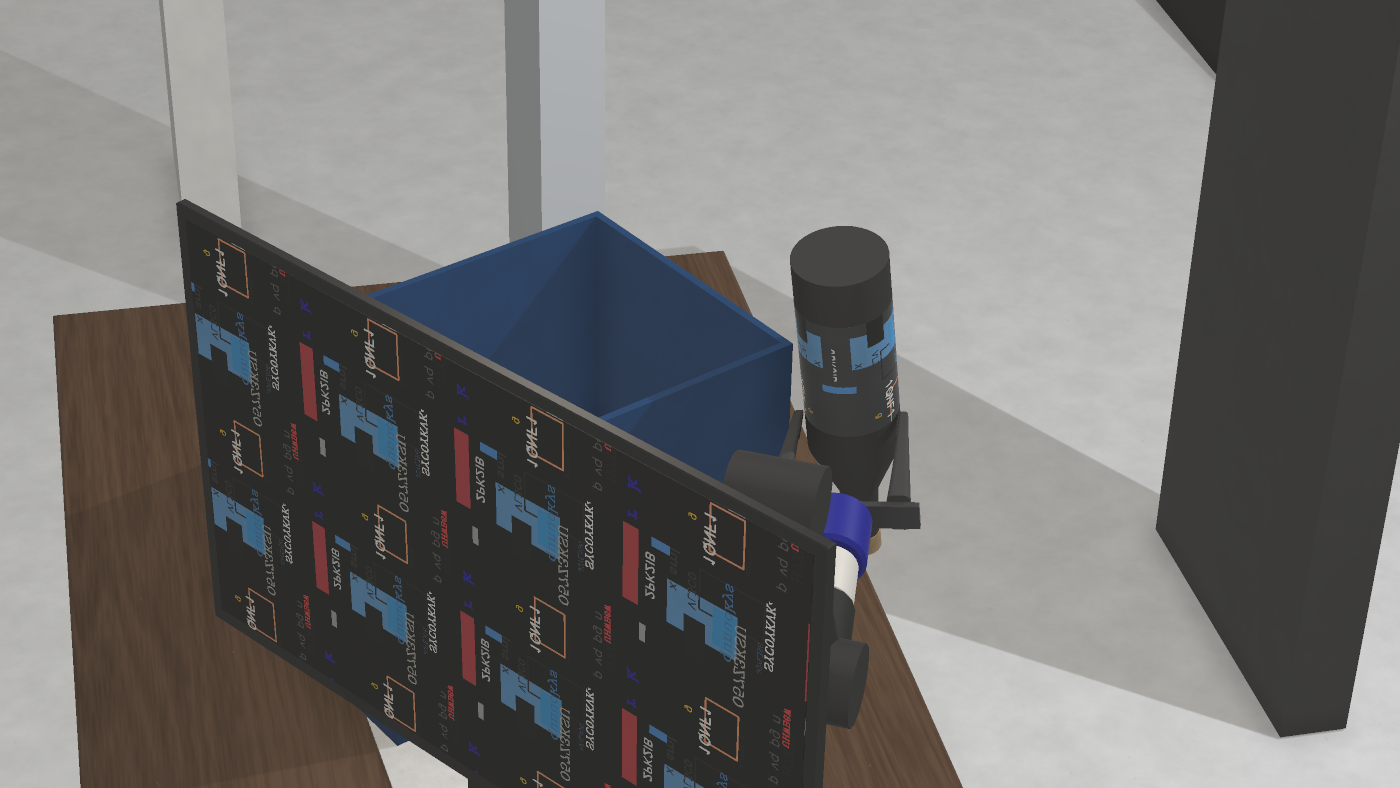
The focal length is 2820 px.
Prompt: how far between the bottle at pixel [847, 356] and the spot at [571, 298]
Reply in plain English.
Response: 0.34 m

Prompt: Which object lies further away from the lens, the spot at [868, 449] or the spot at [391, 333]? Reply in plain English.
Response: The spot at [868, 449] is more distant.

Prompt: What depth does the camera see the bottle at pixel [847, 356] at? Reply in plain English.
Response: That's 2.17 m.

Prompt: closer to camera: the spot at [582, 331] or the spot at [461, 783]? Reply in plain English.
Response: The spot at [461, 783], I think.

